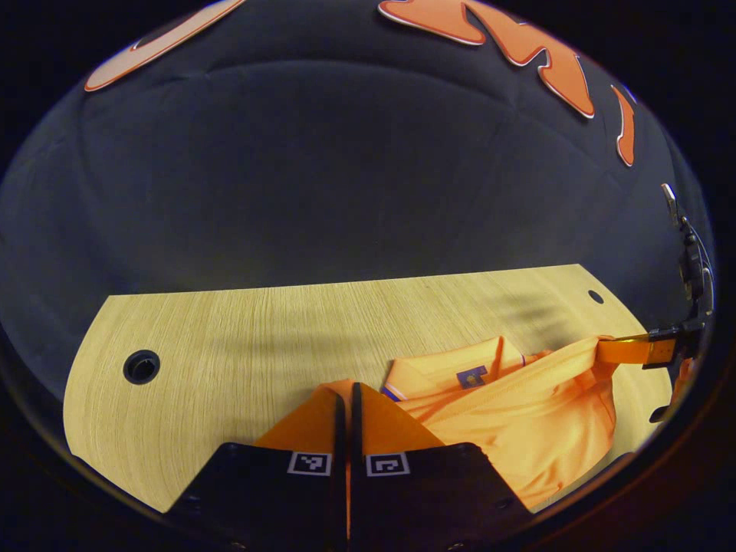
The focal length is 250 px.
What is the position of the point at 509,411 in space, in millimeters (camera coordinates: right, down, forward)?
(137, 141, 168)

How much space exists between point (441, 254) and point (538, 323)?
7.19 inches

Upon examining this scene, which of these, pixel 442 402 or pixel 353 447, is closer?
pixel 353 447

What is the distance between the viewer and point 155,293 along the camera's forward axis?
0.234 metres

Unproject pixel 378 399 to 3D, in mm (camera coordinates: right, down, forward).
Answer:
(7, 74, 115)

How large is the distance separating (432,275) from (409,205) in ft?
0.418

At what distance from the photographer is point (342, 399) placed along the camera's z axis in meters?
0.115

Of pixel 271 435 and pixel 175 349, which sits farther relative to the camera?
pixel 175 349

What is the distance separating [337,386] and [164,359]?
0.188 m

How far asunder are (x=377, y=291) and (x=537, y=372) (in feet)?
0.723

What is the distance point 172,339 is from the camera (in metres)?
0.189

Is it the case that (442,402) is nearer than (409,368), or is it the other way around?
(442,402)

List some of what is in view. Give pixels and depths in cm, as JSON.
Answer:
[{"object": "orange polo shirt", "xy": [525, 422], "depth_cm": 15.7}, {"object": "wooden table", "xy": [225, 336], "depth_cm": 20.9}]

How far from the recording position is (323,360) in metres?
0.208

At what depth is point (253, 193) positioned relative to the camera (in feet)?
0.653

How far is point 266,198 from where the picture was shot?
0.207 m

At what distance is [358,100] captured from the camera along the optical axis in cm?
16.0

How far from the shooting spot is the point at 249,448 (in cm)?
5.9
